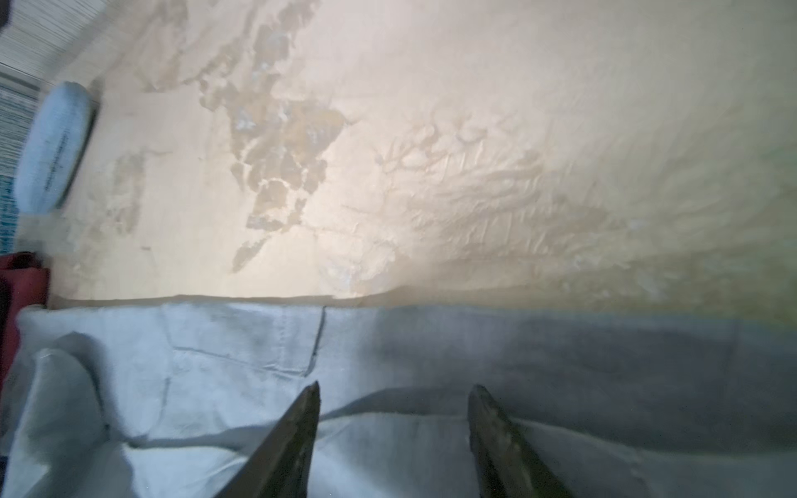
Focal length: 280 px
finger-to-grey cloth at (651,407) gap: 0.079 meters
